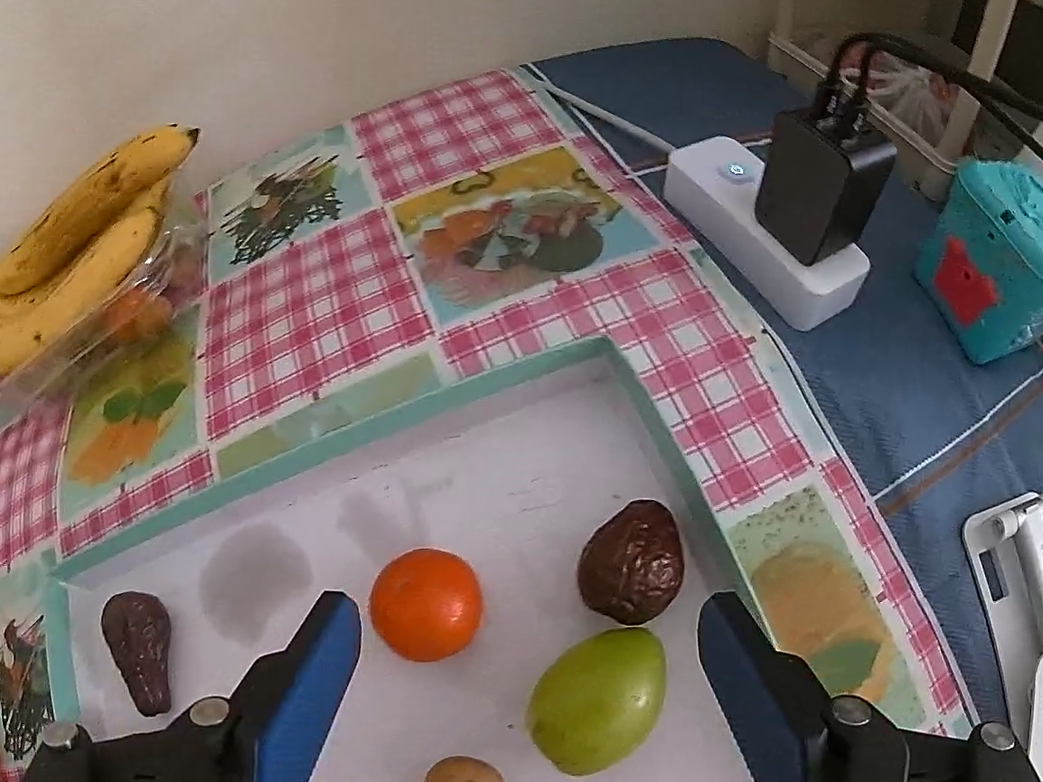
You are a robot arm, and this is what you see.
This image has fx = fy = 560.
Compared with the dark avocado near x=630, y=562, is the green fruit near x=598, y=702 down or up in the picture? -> Down.
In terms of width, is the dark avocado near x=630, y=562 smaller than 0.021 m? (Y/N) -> N.
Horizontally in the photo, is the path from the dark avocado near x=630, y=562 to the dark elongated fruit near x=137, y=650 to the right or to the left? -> Left.
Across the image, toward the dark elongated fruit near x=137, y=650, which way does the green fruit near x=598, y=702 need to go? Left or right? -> Left.
